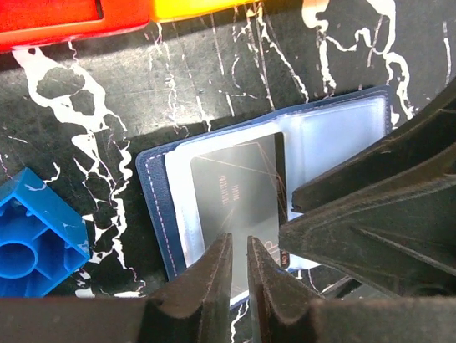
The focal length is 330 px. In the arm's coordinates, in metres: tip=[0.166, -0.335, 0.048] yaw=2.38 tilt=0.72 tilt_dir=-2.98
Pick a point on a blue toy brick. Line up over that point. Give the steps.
Blue toy brick: pixel (23, 238)
Spot straight below the gripper: (217, 226)
Offset right in the image ≈ -0.079 m
Offset up in the image ≈ 0.020 m (measured in the arm's xy plane; from this camera angle, the point appears below the landing spot)
Image right, in the arm's axes = (cos(yaw), sin(yaw)) = (cos(2.38), sin(2.38)) = (-0.724, 0.690)
Image up, in the arm's axes = (-sin(yaw), cos(yaw)) = (-0.690, -0.724)
Move = offset right × image right + offset up × image up = -0.079 × (-0.724, 0.690) + 0.020 × (-0.690, -0.724) = (0.043, -0.069) m
Goal = tip + move = (0.166, -0.335) + (0.043, -0.069) = (0.209, -0.404) m
Length of the move = √(0.043² + (-0.069)²) = 0.081 m
Lined up before moving (within 0.02 m)? 0.081 ≥ 0.02, so no
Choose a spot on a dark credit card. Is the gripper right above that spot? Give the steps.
Dark credit card: pixel (233, 197)
Spot straight below the gripper: (217, 226)
Offset right in the image ≈ 0.009 m
Offset up in the image ≈ 0.014 m
Image right, in the arm's axes = (cos(yaw), sin(yaw)) = (cos(2.38), sin(2.38)) = (-0.724, 0.690)
Image up, in the arm's axes = (-sin(yaw), cos(yaw)) = (-0.690, -0.724)
Move = offset right × image right + offset up × image up = 0.009 × (-0.724, 0.690) + 0.014 × (-0.690, -0.724) = (-0.016, -0.004) m
Goal = tip + move = (0.166, -0.335) + (-0.016, -0.004) = (0.150, -0.339) m
Length of the move = √((-0.016)² + (-0.004)²) = 0.016 m
Lined up (within 0.02 m)? 0.016 < 0.02, so yes
